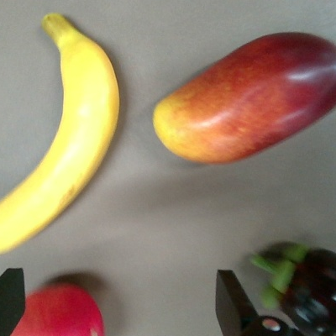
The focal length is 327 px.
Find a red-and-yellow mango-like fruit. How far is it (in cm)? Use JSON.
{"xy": [254, 97], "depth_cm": 18.1}
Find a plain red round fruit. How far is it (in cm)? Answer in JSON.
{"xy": [55, 329], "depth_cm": 22.2}
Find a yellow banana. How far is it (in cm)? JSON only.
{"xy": [60, 146], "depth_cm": 22.0}
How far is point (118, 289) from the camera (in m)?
0.275
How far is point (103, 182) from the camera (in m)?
0.261
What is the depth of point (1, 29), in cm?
24.8
